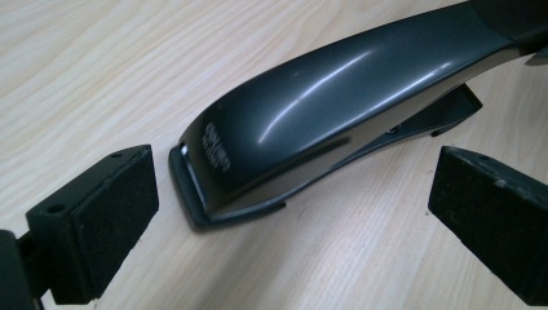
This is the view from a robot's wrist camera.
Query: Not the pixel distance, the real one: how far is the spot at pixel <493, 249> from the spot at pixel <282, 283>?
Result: 0.097 m
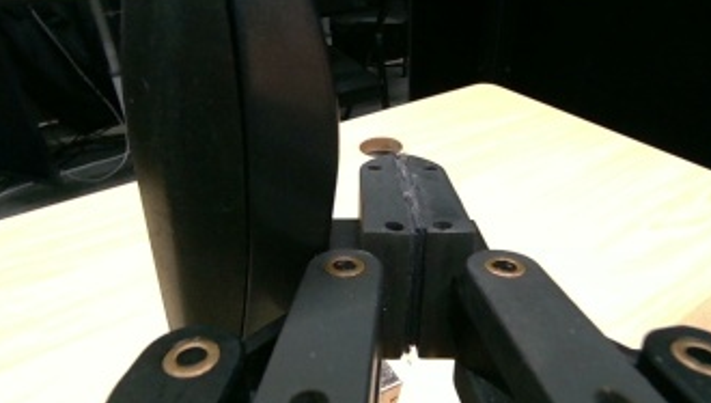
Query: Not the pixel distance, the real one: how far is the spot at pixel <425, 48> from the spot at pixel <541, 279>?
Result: 1.543 m
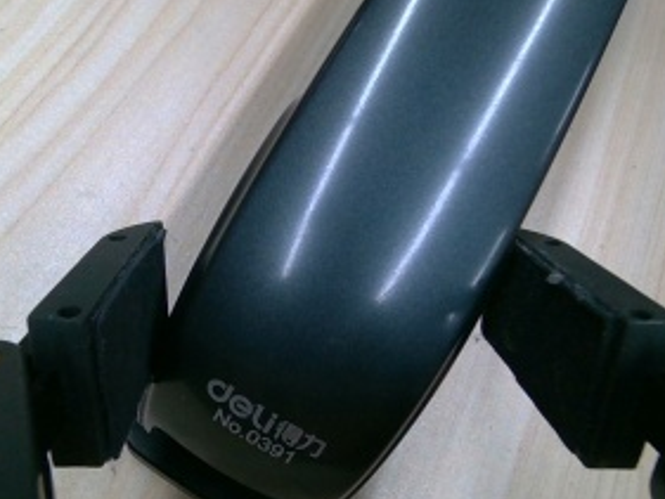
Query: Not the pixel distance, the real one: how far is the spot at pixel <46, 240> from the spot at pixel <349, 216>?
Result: 0.090 m
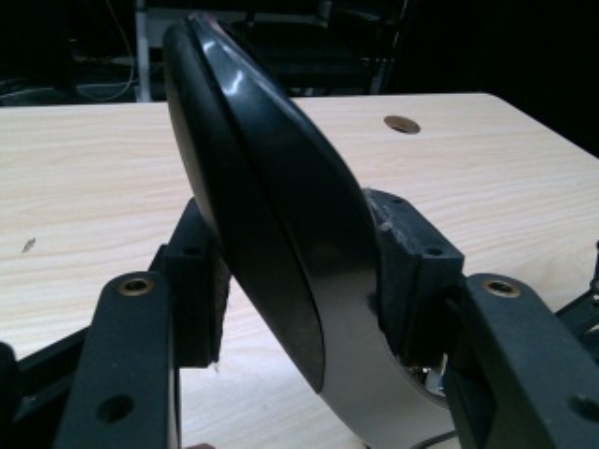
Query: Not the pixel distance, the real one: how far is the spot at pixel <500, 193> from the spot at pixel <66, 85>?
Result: 1.483 m
